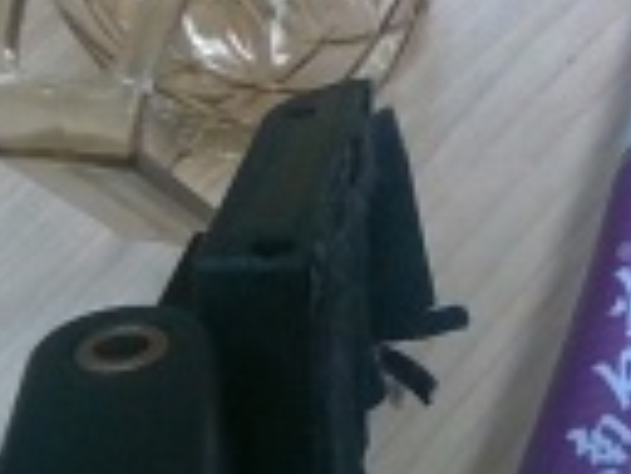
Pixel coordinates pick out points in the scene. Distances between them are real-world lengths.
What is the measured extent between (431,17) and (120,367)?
16.1 cm

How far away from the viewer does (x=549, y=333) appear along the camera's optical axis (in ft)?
0.648

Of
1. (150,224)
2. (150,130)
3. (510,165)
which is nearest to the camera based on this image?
(150,130)

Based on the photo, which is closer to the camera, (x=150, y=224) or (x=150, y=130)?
(x=150, y=130)

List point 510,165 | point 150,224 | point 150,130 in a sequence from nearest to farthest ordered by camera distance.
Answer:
point 150,130, point 150,224, point 510,165

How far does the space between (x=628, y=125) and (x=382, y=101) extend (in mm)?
50

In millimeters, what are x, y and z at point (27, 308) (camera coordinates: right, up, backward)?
(-53, -13, -212)

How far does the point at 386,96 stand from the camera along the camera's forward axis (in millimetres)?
217

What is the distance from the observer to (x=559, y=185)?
20.6 cm

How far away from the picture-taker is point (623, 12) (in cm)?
21.5

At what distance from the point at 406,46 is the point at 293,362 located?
15.0 centimetres

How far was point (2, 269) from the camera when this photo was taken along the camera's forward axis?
21.5 centimetres

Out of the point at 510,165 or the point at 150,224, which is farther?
the point at 510,165

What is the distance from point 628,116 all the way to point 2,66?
0.382ft

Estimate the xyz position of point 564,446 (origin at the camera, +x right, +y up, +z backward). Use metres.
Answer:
(0.039, -0.033, -0.167)

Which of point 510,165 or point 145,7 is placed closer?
point 145,7

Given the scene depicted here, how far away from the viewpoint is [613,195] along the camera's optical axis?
0.188m

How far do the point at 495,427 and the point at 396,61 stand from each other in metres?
0.074

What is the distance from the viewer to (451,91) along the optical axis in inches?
8.46

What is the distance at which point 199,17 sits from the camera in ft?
0.509

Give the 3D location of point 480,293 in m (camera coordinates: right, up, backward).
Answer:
(0.032, -0.010, -0.202)

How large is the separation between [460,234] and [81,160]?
0.092 m

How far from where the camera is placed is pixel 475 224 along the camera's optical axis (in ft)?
0.675
